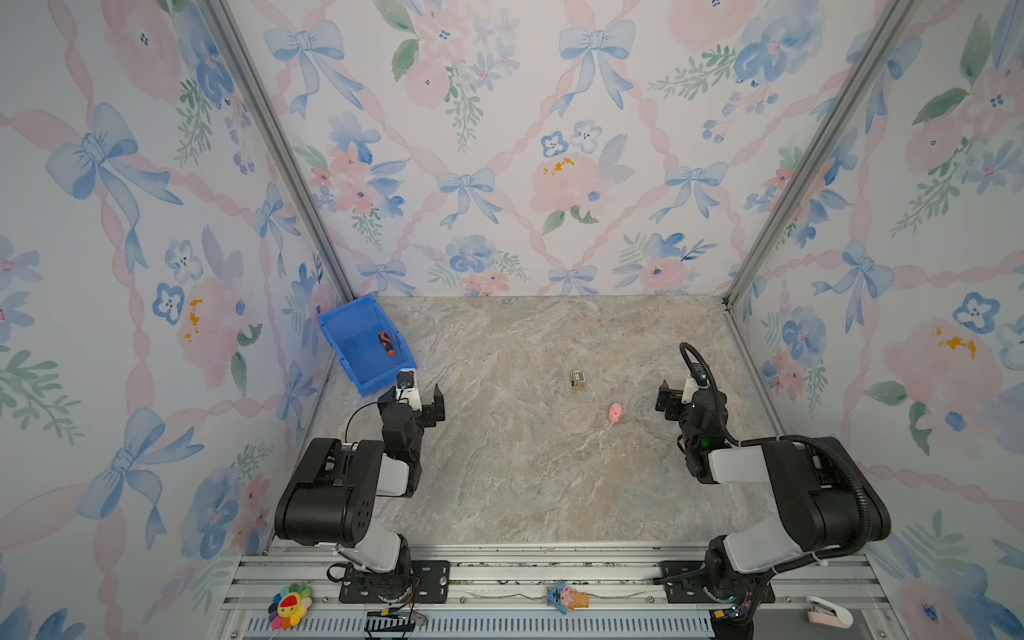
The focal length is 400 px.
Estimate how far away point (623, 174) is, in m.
0.952
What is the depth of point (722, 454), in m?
0.664
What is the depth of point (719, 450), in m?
0.679
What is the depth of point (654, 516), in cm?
83.5
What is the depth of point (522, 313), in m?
1.199
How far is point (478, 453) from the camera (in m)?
0.921
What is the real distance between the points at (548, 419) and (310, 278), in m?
0.720
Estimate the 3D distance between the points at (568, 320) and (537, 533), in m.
0.592
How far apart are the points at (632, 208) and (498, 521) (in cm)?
81.5
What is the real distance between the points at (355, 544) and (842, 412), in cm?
94.6
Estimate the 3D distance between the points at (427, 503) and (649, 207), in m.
0.889
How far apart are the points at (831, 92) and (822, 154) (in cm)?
11.9
